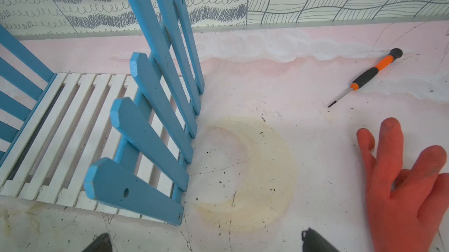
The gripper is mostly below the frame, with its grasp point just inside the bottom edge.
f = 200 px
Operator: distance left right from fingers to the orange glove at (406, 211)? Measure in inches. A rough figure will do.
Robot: 8 in to the right.
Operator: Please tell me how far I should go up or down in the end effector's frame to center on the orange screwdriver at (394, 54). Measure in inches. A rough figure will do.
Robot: 2 in up.
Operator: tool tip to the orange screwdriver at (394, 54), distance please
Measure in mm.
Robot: 379 mm.
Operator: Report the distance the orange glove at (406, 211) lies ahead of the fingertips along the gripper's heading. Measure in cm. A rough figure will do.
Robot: 8 cm.
